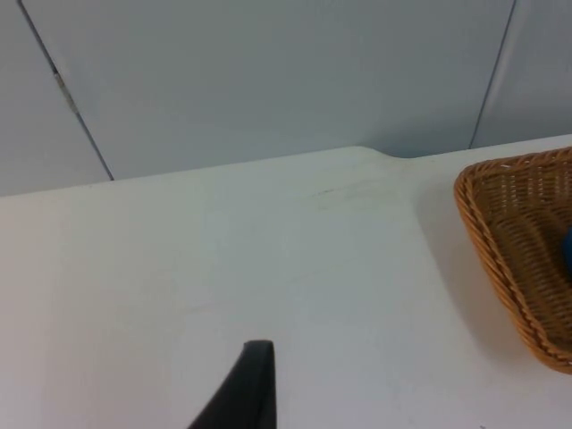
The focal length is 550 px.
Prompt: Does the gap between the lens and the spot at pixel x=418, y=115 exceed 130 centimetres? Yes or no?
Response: No

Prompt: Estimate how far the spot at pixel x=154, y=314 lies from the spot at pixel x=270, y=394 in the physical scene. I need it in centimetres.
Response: 38.7 centimetres

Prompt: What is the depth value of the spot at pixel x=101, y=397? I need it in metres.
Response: 0.447 metres

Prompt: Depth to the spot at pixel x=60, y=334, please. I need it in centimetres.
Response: 48.1 centimetres

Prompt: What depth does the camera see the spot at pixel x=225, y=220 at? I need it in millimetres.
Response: 545 millimetres

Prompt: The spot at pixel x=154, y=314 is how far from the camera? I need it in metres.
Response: 0.488 metres

